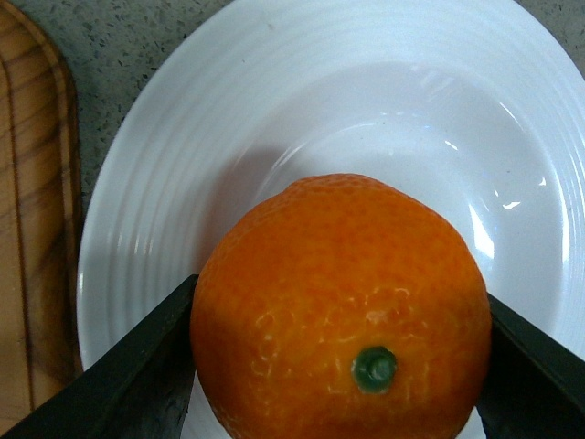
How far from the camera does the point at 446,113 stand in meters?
0.145

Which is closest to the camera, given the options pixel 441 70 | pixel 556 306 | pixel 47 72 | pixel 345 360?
pixel 345 360

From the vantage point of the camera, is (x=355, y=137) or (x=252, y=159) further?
(x=355, y=137)

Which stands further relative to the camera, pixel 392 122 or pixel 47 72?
pixel 392 122

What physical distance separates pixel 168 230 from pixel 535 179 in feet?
0.486

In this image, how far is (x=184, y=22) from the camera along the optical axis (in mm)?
131

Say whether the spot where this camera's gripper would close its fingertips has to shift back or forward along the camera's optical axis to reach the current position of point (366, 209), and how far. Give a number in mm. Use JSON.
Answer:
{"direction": "back", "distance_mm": 28}

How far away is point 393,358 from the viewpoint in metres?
0.064

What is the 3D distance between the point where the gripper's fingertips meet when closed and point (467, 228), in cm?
8.9

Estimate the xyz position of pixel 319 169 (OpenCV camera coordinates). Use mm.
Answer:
(10, -21, 136)

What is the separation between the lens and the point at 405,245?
0.228 ft

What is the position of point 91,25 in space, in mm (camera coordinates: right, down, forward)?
(-67, -67, 121)

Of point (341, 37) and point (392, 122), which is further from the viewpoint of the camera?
point (392, 122)

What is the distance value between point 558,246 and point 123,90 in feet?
0.608

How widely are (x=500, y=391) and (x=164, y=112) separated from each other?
10.7 cm

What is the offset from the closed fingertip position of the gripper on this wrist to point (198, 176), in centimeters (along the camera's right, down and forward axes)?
(-3.7, -3.3, 0.4)

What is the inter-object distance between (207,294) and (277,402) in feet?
0.083

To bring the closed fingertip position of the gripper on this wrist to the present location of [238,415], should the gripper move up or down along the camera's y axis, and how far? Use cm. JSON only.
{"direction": "down", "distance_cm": 1.8}

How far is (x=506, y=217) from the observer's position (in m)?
0.160

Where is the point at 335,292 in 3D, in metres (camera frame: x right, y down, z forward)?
(0.008, 0.012, 0.064)

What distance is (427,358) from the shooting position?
0.065 metres

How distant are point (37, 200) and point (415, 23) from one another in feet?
0.447

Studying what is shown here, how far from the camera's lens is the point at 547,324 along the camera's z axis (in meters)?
0.159

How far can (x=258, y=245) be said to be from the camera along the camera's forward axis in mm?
72

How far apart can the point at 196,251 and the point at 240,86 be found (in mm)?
51

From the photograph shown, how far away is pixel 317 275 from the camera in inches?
2.59

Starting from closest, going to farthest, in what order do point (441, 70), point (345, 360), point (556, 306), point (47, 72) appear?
point (345, 360) < point (47, 72) < point (441, 70) < point (556, 306)
